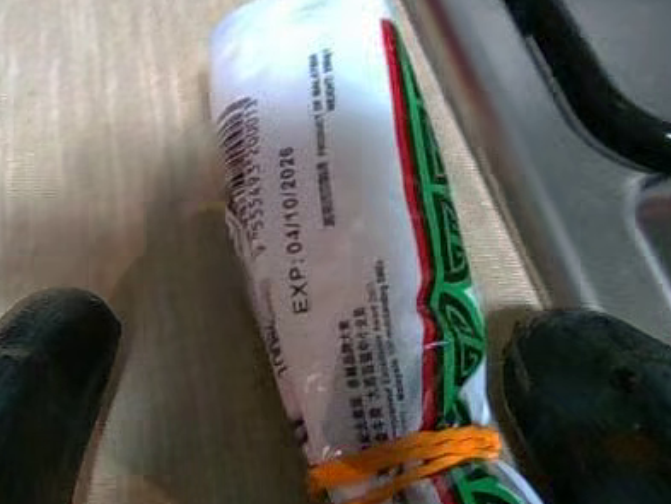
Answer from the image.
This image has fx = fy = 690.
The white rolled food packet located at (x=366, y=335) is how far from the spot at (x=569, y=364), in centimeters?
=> 2.6 centimeters
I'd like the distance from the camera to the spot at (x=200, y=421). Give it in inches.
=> 4.0 inches
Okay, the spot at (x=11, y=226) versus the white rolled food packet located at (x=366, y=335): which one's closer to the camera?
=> The white rolled food packet located at (x=366, y=335)
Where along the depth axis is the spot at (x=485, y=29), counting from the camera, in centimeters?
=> 13.3 centimeters
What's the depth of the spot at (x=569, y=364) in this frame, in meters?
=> 0.089 meters
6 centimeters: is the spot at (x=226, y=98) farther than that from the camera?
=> Yes
